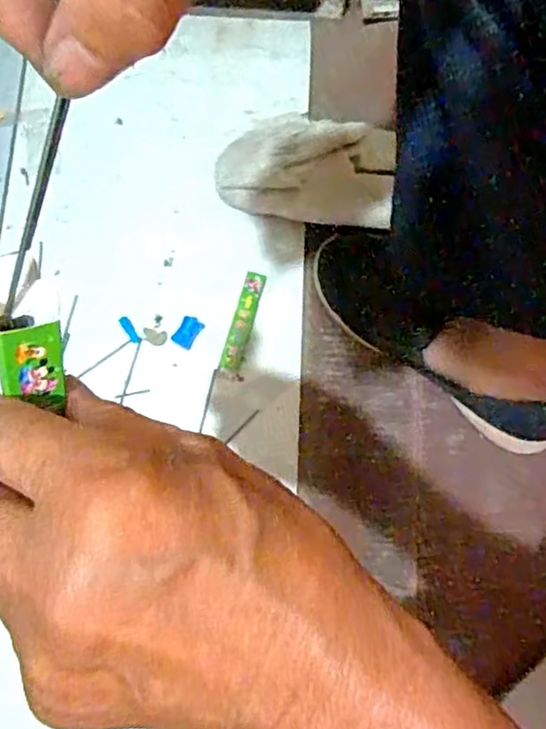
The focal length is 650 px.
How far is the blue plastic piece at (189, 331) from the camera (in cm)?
62.7
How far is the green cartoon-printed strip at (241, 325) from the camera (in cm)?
62.5
